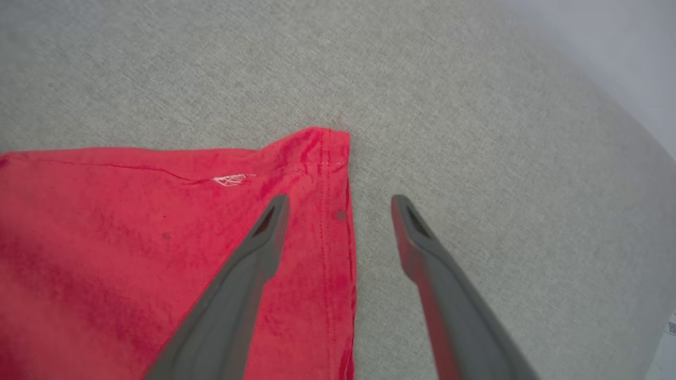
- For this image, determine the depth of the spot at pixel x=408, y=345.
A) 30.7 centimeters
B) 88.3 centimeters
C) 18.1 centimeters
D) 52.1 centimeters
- C) 18.1 centimeters
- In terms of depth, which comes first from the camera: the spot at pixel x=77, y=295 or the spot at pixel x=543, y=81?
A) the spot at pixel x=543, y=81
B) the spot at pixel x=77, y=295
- B) the spot at pixel x=77, y=295
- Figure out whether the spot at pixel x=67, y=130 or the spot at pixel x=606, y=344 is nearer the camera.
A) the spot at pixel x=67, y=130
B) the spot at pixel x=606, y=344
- A) the spot at pixel x=67, y=130
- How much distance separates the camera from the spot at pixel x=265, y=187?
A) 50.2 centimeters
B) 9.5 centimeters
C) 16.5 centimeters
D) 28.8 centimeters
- C) 16.5 centimeters
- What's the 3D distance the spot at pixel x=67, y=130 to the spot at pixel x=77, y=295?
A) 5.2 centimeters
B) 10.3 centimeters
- B) 10.3 centimeters
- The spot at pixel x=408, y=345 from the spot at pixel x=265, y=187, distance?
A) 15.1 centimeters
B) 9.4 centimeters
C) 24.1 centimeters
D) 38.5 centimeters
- A) 15.1 centimeters
